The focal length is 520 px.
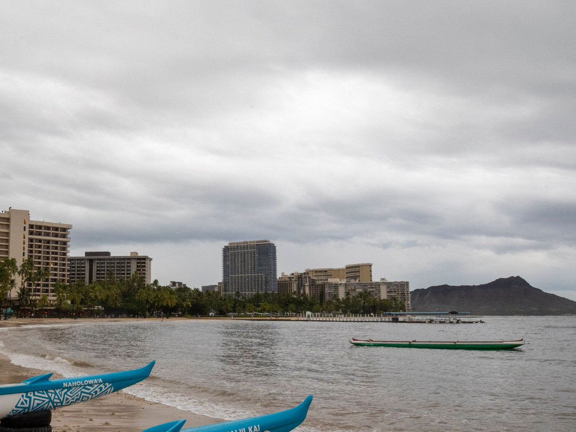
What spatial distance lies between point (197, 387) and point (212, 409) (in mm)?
4519

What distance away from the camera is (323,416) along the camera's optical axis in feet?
42.4

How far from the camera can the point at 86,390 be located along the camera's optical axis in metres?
7.99

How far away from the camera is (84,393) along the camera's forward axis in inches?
313

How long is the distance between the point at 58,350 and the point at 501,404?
77.8 feet

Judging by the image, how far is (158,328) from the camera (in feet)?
250

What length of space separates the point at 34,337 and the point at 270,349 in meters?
21.1

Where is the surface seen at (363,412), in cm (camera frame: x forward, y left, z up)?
(1376, -174, -503)

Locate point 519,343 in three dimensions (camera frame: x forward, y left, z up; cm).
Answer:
(4393, -1650, -978)

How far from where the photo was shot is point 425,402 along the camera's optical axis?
52.8ft

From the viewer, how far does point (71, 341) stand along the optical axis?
130ft

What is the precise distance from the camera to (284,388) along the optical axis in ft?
58.9

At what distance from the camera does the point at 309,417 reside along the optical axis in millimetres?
12587

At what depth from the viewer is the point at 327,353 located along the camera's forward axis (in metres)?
35.9

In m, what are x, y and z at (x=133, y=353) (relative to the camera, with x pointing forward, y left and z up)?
(30.29, 9.51, -8.53)
